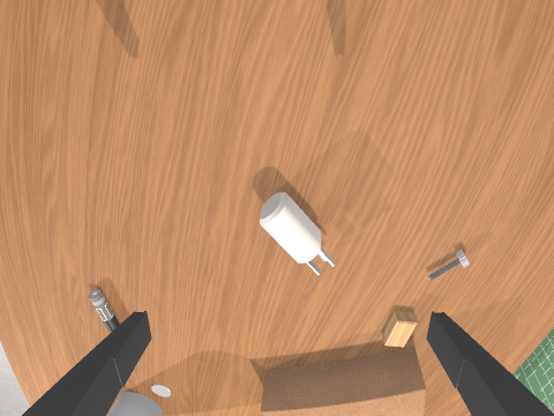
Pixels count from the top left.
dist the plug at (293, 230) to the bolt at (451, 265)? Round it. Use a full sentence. The plug at (293, 230) and the bolt at (451, 265) sit about 14 cm from each other.
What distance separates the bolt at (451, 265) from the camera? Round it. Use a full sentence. The estimated depth of the bolt at (451, 265) from the camera is 26 cm.
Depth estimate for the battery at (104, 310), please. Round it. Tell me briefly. The battery at (104, 310) is at a depth of 31 cm.
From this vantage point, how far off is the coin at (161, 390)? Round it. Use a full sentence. By my estimate, the coin at (161, 390) is 38 cm from the camera.
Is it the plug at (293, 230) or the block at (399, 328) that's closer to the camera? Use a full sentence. Comparing how far the plug at (293, 230) and the block at (399, 328) are from the camera, the nearer is the plug.
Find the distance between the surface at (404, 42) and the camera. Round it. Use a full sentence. Measured from the camera, the surface at (404, 42) is 20 cm away.
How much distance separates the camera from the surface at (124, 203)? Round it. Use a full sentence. The z-distance from the camera to the surface at (124, 203) is 27 cm.
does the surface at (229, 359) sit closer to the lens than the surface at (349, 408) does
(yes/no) No.
